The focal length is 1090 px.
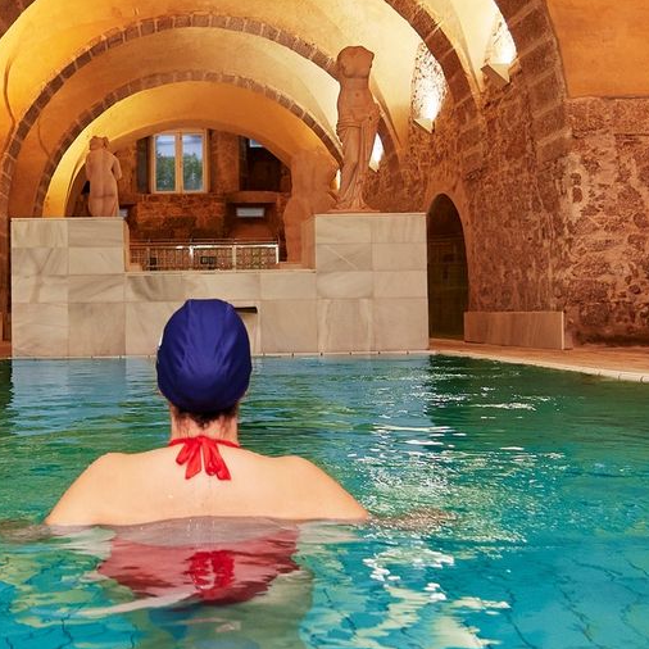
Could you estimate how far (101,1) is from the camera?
18.1 meters

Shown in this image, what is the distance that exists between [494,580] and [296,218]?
14.5 m

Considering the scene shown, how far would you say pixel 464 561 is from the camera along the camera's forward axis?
8.64 feet

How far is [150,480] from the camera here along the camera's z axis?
2622mm

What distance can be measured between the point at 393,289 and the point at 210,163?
79.7ft

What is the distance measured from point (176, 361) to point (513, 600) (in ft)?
2.91

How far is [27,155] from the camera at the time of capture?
2172cm

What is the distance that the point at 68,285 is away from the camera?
12016 millimetres

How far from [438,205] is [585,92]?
647cm

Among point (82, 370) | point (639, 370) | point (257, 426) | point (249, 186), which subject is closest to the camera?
point (257, 426)

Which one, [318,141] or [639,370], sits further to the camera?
[318,141]

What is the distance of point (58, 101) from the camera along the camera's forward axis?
860 inches

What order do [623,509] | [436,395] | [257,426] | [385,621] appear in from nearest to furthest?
1. [385,621]
2. [623,509]
3. [257,426]
4. [436,395]

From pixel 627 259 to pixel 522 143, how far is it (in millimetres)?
2117

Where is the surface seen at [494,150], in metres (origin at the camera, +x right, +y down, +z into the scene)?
(2.23, -2.31, 14.56)

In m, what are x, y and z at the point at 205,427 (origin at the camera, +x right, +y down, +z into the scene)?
(-0.29, 0.25, 2.62)

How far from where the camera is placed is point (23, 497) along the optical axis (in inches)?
134

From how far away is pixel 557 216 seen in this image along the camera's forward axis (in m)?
12.4

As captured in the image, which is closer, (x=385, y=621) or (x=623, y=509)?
(x=385, y=621)

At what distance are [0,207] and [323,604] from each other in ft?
58.6

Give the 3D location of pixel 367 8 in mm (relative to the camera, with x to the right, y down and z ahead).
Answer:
(705, -5176, 17613)

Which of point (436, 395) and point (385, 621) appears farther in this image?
point (436, 395)

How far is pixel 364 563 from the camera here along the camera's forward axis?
252 centimetres
